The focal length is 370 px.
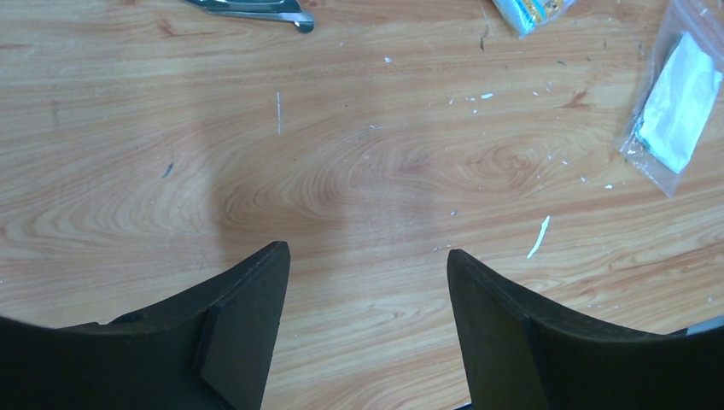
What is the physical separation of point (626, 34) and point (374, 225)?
233mm

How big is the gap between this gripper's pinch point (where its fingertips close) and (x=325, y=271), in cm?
7.5

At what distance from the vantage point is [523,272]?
26.1 cm

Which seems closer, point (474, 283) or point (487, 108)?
point (474, 283)

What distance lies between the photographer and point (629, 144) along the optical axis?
264 millimetres

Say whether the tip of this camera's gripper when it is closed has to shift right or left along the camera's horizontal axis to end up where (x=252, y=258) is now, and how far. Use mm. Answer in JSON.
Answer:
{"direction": "left", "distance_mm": 38}

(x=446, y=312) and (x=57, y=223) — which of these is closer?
(x=57, y=223)

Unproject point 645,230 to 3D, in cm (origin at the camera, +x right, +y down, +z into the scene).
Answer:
(22.1, 1.7, 29.2)

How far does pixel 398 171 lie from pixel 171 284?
141 millimetres

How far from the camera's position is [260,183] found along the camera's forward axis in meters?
0.202

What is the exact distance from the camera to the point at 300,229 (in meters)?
0.211

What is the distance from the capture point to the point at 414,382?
24.4 centimetres

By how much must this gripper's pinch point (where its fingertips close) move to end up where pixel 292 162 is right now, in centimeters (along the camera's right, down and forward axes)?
(-4.2, -4.4, 5.6)

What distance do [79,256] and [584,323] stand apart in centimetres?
21.5

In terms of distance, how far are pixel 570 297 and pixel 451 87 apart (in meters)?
0.181

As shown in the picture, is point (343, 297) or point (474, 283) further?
point (343, 297)

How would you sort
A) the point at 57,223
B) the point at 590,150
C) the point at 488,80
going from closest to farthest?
the point at 57,223
the point at 488,80
the point at 590,150

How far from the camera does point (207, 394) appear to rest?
78 mm

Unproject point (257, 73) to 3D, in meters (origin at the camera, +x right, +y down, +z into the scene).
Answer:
(-0.059, -0.072, 0.195)

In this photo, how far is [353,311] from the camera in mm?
226

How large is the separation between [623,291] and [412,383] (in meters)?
0.188

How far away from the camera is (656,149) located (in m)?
0.269

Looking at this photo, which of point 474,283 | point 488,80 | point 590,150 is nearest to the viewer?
point 474,283

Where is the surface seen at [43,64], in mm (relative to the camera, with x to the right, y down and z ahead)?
(-150, -66, 168)

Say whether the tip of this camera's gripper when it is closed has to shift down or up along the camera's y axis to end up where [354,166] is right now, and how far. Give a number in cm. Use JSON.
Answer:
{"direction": "up", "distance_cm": 4.3}

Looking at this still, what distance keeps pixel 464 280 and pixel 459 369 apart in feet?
0.526

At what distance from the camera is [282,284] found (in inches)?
5.65
